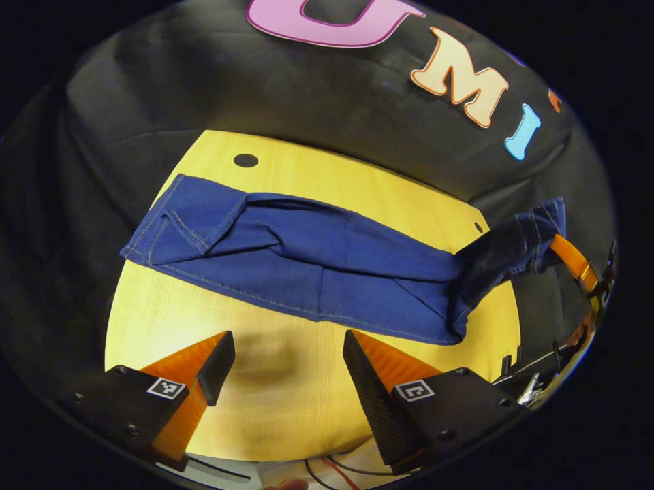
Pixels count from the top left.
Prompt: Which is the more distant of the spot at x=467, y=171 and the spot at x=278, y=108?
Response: The spot at x=467, y=171.

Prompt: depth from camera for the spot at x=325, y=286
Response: About 33.8 cm.

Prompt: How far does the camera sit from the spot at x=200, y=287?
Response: About 27.0 cm.

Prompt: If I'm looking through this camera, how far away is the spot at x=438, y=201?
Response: About 65.9 cm.

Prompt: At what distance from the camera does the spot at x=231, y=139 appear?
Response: About 47.1 cm.

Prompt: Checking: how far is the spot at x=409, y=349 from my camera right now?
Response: About 32.5 cm.

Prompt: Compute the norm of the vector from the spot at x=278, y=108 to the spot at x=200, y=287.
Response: About 48.4 cm.

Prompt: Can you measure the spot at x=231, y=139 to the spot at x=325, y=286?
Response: About 48.0 cm.

